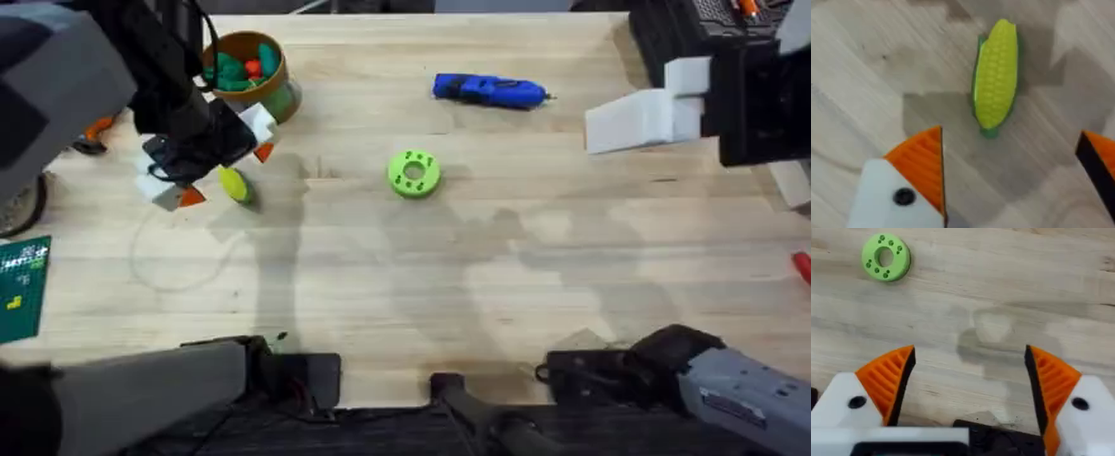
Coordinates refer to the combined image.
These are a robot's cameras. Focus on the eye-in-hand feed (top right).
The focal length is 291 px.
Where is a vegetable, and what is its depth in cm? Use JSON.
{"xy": [996, 76], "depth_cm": 23.1}
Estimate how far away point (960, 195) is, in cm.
29.9
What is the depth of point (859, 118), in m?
0.274
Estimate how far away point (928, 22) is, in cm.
24.5
